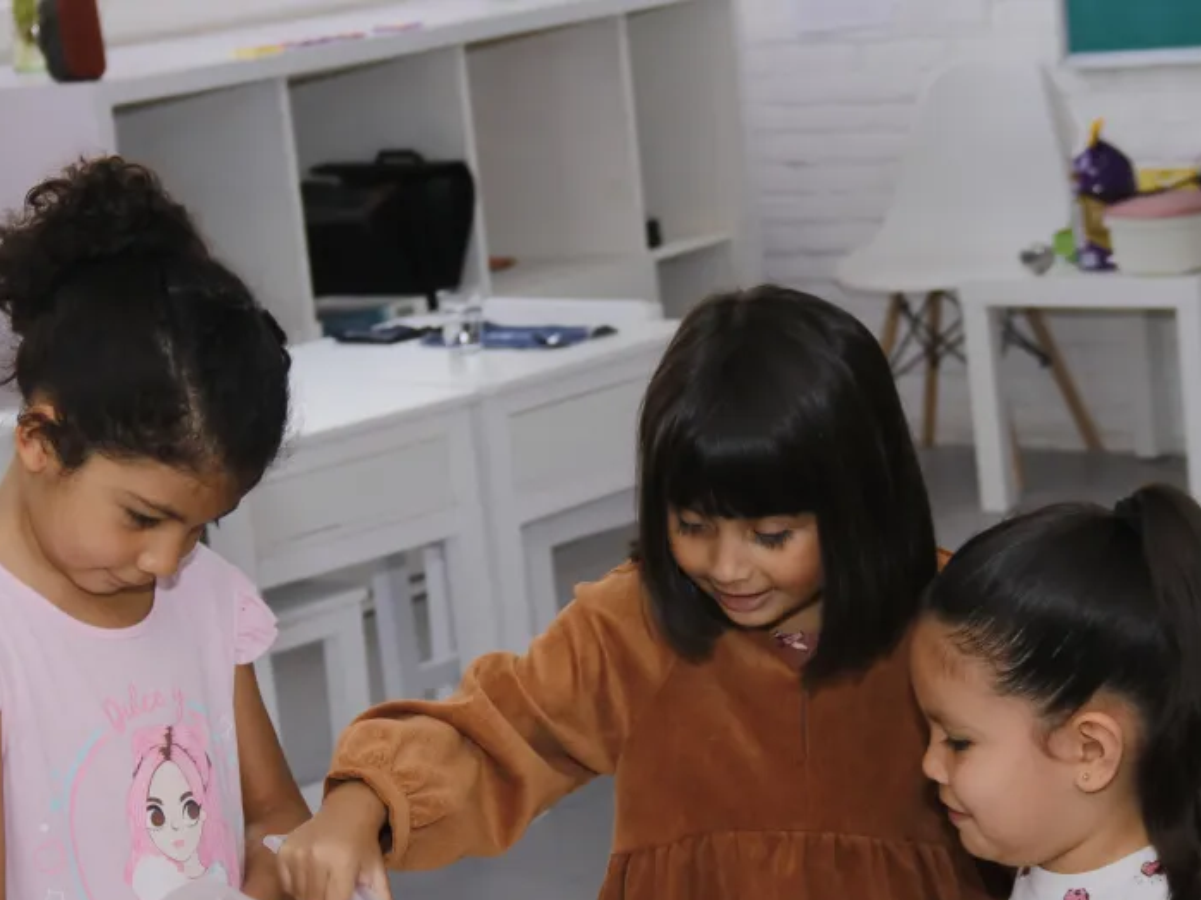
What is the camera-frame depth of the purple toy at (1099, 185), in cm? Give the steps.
Opposite edges: (1098, 119), (1111, 267)
Physical span across the view: about 32.8 cm
Span in the image = sqrt((1111 - 1098)^2 + (267 - 119)^2) = 149 px
Focal length: about 2590 px
Depth = focal length * physical span / span in the image = 2590 * 32.8 / 149 = 570.1 cm
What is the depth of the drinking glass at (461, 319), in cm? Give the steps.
Opposite edges: (469, 292), (469, 353)
Physical span across the view: about 9.8 cm
Span in the image = 353 - 292 = 61 px
Depth = focal length * physical span / span in the image = 2590 * 9.8 / 61 = 416.1 cm
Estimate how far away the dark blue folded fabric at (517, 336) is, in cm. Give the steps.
Opposite edges: (422, 328), (609, 335)
Physical span across the view: about 30.1 cm
Span in the image = sqrt((609 - 422)^2 + (335 - 328)^2) = 187 px
Depth = focal length * physical span / span in the image = 2590 * 30.1 / 187 = 416.9 cm
